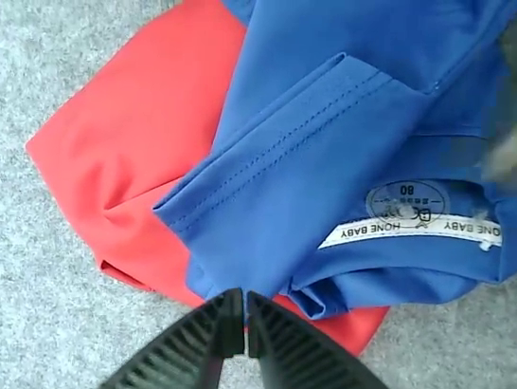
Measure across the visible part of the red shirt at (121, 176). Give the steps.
Real size ~ 12.8 cm
Endpoints: (106, 273), (146, 24)
Apparent size = sqrt((146 - 106)**2 + (273 - 24)**2) = 252 px
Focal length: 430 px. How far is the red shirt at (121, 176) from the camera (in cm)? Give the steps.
Depth = focal length * real size / apparent size = 430 * 12.8 / 252 = 21.8 cm
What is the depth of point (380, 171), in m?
0.18
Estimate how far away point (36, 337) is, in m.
0.28
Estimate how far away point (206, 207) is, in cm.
18.4
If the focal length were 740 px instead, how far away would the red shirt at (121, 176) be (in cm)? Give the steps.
Depth = focal length * real size / apparent size = 740 * 12.8 / 252 = 37.6 cm
